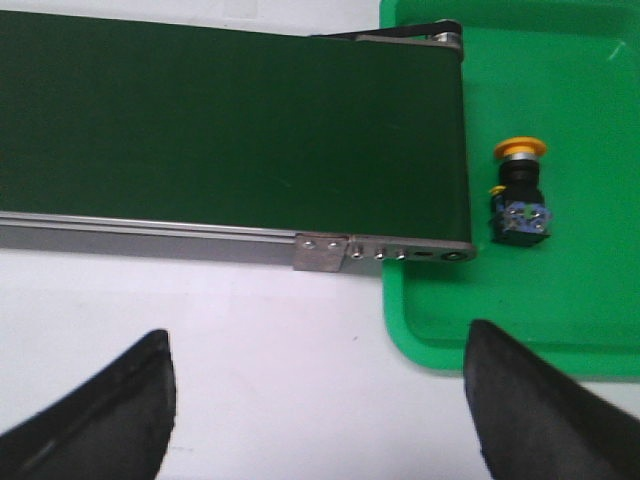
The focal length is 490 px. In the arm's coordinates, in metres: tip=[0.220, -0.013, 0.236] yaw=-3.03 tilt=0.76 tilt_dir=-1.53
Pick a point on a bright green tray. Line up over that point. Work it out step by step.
Bright green tray: at (552, 67)
Going straight down, the gripper lands at: (307, 410)
Gap right in the picture ≈ 0.219 m
Gap up in the picture ≈ 0.285 m
Picture right, in the arm's axes = (cos(yaw), sin(yaw)) = (cos(-3.03), sin(-3.03)) = (-0.994, -0.111)
Picture up, in the arm's axes = (-sin(yaw), cos(yaw)) = (0.111, -0.994)
Move = gap right * picture right + gap up * picture up = 0.219 * (-0.994, -0.111) + 0.285 * (0.111, -0.994) = (-0.186, -0.308) m
New position = tip + move = (0.220, -0.013) + (-0.186, -0.308) = (0.034, -0.321) m
Distance to move = sqrt((-0.186)^2 + (-0.308)^2) = 0.360 m
Lined up to begin with (within 0.02 m)? 0.360 >= 0.02, so no
